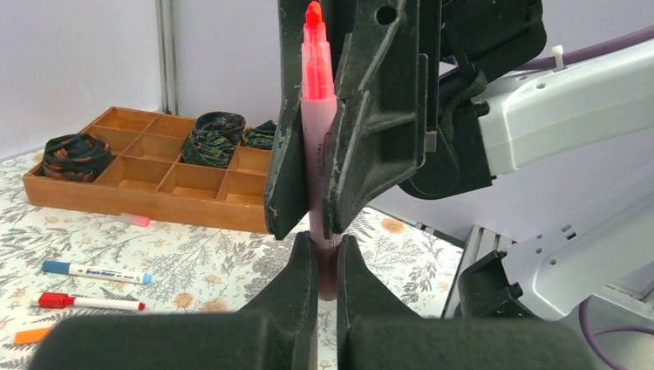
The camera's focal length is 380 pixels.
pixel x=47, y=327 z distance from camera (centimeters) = 38.5
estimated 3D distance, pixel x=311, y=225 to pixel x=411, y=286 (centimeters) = 44.4
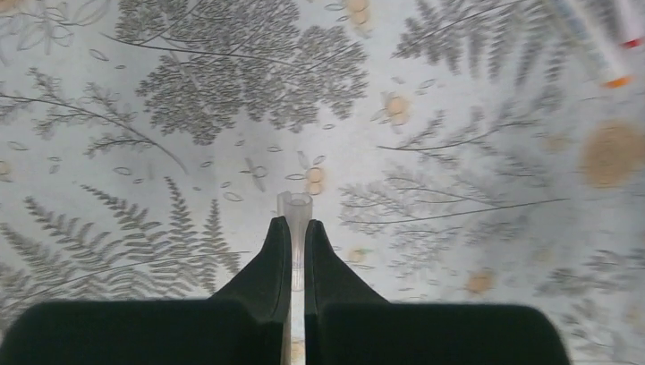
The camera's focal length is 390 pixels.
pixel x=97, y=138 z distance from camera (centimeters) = 19.4
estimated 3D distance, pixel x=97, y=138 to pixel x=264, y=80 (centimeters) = 9.2
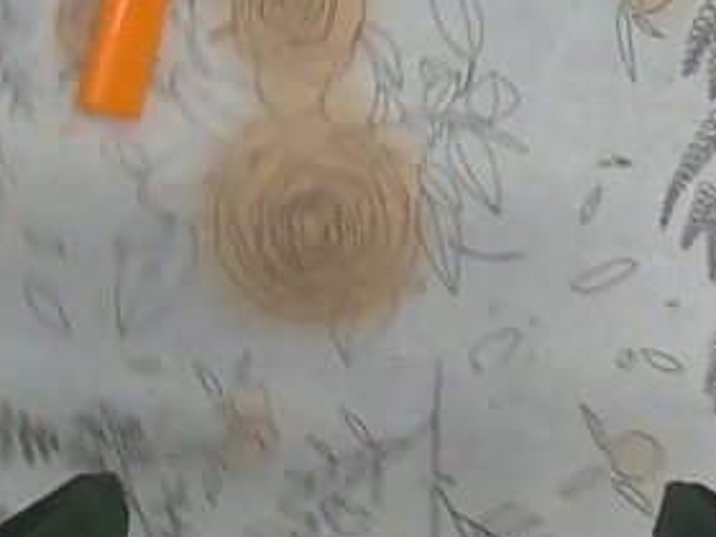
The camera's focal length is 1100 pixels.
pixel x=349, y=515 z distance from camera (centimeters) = 21.5
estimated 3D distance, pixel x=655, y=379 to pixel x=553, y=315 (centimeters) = 2.3
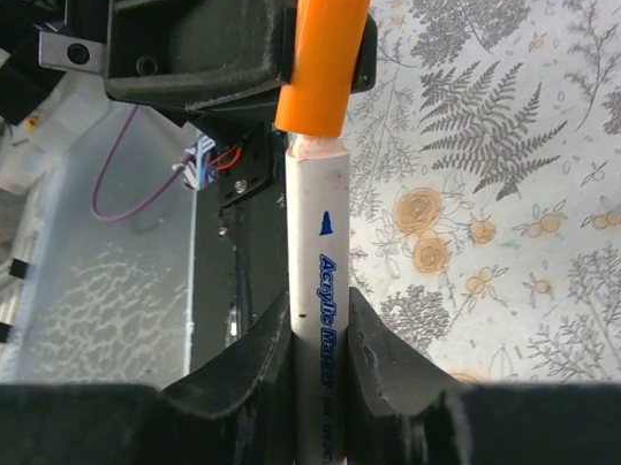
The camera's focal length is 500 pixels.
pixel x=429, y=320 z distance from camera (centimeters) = 33.4
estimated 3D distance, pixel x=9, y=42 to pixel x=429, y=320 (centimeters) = 135.1
